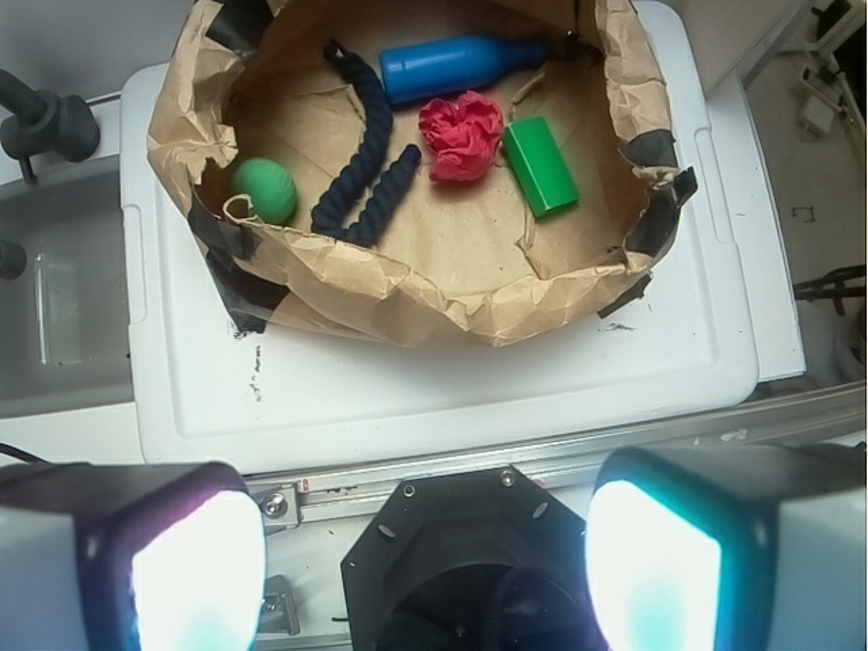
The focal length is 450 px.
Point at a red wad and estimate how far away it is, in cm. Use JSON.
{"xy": [460, 136], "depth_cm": 26.1}
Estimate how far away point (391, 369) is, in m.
0.292
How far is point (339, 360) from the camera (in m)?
0.293
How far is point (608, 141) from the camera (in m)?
0.291
